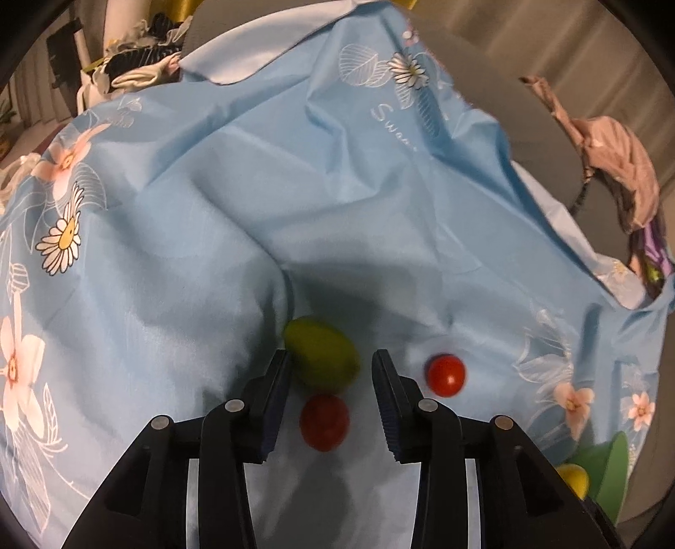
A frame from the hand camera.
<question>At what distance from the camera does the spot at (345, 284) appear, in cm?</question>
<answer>I'd estimate 13.8 cm.</answer>
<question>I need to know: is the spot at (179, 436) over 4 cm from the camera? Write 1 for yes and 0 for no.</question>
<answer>1</answer>
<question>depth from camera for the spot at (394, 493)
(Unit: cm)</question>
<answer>Around 12.0 cm.</answer>
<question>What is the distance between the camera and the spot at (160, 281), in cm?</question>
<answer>That's 11.1 cm.</answer>
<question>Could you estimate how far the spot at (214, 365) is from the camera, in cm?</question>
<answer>9.7 cm, roughly.</answer>
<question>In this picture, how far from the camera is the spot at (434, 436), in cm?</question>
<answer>That's 6.2 cm.</answer>
